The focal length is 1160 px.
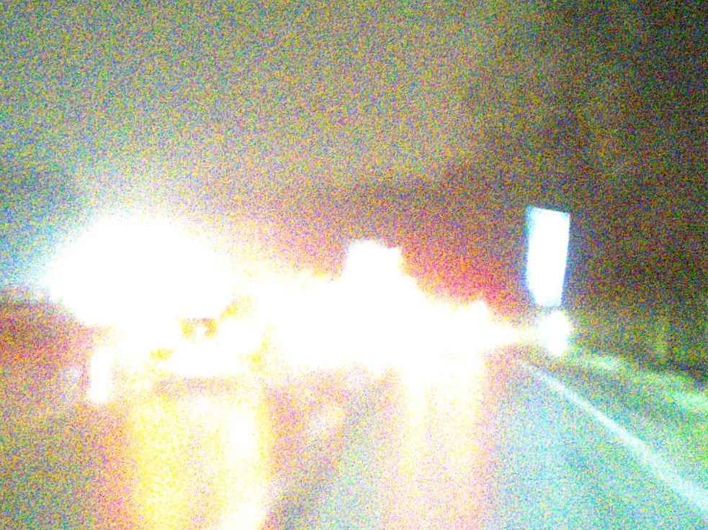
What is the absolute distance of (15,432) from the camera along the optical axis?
12057 mm

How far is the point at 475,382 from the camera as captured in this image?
32645 millimetres

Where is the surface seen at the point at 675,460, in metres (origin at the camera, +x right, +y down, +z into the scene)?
(2.84, 1.66, 10.06)

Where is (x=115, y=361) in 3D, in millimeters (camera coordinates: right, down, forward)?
(-3304, 1284, 16705)

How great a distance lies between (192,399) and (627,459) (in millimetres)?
7968

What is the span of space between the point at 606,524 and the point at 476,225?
25.8m

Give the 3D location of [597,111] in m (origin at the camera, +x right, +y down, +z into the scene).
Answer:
(6.81, -4.10, 32.16)

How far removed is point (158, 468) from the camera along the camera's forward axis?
9.61 meters

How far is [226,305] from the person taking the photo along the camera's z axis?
55.1ft

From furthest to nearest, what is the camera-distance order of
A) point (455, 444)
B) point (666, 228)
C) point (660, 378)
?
1. point (666, 228)
2. point (660, 378)
3. point (455, 444)

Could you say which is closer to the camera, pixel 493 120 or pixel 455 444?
pixel 455 444

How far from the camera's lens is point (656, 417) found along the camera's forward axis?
13717 mm

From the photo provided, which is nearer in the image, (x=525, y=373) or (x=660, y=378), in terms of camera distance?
(x=660, y=378)

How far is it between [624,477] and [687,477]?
1.70 ft

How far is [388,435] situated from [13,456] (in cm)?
360

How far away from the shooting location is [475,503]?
314 inches

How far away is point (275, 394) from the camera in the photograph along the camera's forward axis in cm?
1678

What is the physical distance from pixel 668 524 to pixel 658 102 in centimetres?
3010

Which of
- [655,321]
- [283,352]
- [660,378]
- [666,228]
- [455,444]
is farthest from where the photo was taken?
[666,228]

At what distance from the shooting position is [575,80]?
3213 centimetres

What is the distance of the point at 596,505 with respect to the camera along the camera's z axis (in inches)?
319

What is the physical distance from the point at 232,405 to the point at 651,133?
74.5 ft

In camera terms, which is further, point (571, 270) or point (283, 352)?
point (571, 270)
